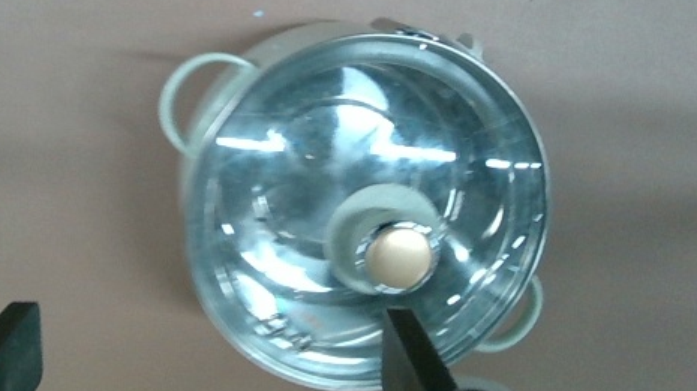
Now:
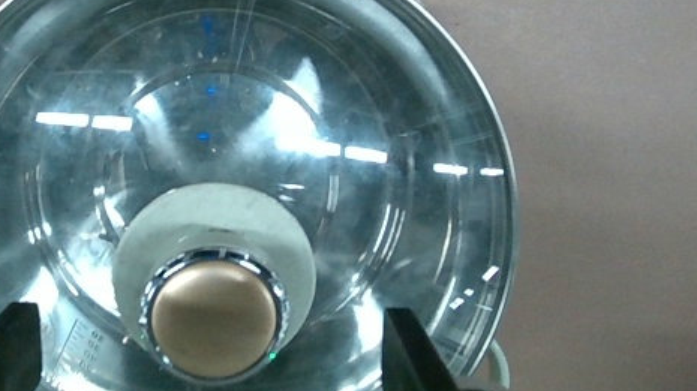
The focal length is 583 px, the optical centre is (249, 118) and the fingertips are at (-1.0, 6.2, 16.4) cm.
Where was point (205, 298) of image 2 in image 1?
[399, 248]
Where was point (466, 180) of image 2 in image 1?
[512, 169]
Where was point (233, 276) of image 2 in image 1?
[411, 235]
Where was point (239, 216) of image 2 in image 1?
[399, 201]
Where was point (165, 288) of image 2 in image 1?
[374, 244]
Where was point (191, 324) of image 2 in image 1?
[391, 262]
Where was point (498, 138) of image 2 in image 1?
[534, 143]
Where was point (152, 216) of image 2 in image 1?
[351, 204]
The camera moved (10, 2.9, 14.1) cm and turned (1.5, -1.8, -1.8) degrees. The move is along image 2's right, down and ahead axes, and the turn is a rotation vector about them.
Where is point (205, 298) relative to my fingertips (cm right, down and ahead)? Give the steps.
Match in image 1: (399, 248)
Lens distortion: small
Corrected for the turn = (399, 248) rotated by (-1.5, 1.8, 1.8) degrees = (415, 270)
Parallax in x = 415 - 205 = 210 px
Pixels from centre = 415 - 249 = 166 px
Depth = (focal length × move right - pixels from centre × move ahead) / parallax = (583 × 10 - 166 × 14.1) / 210 = (5830 - 2340.6) / 210 = 3489.4 / 210 = 16.6 cm
Right of the camera = (x - centre x) × depth / focal length = (205 - 249) × 16.6 / 583 = -1.3 cm
Down from the camera = (y - centre y) × depth / focal length = (298 - 118) × 16.6 / 583 = 5.1 cm
From the fingertips = (right, down, depth) - fingertips = (-1.3, 5.1, 16.6) - (-1.0, 6.2, 16.4) = (-0.3, -1.1, 0.2) cm
Is that point where the fingertips would close? maybe
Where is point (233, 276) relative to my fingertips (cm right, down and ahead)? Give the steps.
Match in image 1: (411, 235)
Lens distortion: small
Corrected for the turn = (411, 235) rotated by (-1.5, 1.8, 1.8) degrees = (428, 258)
Parallax in x = 428 - 233 = 195 px
Pixels from centre = 428 - 249 = 179 px
Depth = (focal length × move right - pixels from centre × move ahead) / parallax = (583 × 10 - 179 × 14.1) / 195 = (5830 - 2523.9) / 195 = 3306.1 / 195 = 17.0 cm
Right of the camera = (x - centre x) × depth / focal length = (233 - 249) × 17.0 / 583 = -0.5 cm
Down from the camera = (y - centre y) × depth / focal length = (276 - 118) × 17.0 / 583 = 4.6 cm
From the fingertips = (right, down, depth) - fingertips = (-0.5, 4.6, 17.0) - (-1.0, 6.2, 16.4) = (0.5, -1.6, 0.6) cm
Is that point where the fingertips would close? maybe
